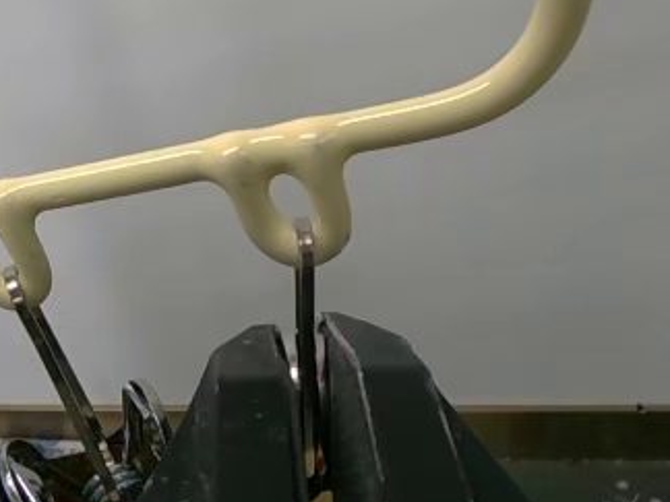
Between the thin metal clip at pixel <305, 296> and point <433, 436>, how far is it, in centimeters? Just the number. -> 4.2
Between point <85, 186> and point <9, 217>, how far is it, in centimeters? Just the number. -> 1.9
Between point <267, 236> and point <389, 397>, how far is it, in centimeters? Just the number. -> 3.6
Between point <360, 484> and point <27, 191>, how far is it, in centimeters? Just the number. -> 6.6
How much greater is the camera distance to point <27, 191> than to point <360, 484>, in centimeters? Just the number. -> 3.7
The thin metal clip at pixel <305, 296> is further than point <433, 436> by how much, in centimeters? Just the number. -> 3.8
